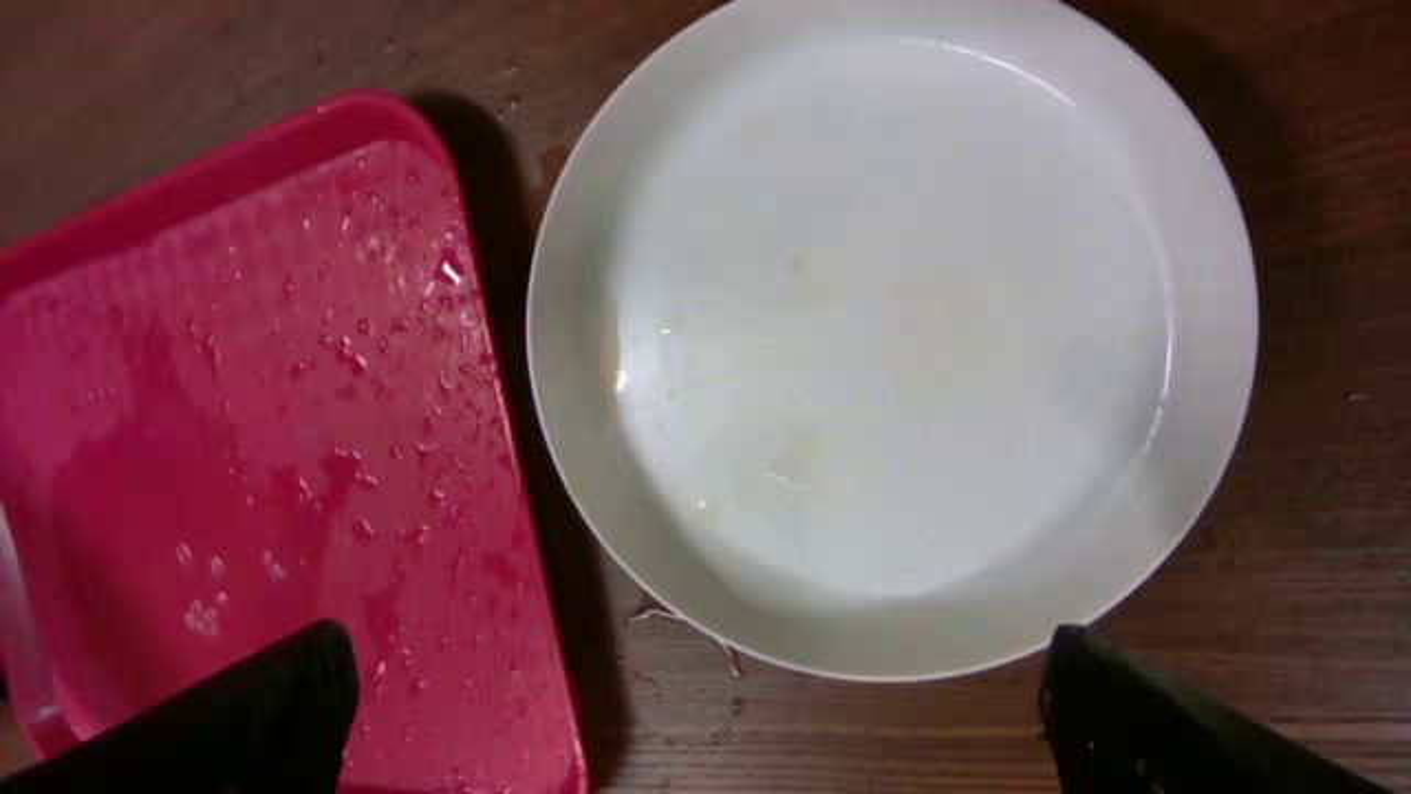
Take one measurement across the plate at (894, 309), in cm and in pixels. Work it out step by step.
Physical size ~ 18.8 cm
Opposite edges: (530, 339), (1255, 339)
Size in the image = 1255 - 530 = 725 px
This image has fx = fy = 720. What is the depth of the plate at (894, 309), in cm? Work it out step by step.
Distance = focal length * physical size / size in the image = 720 * 18.8 / 725 = 18.7 cm
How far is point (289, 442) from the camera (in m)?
0.31
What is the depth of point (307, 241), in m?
0.29
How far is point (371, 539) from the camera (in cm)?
30.1
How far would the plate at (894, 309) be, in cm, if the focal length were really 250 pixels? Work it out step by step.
Distance = focal length * physical size / size in the image = 250 * 18.8 / 725 = 6.5 cm
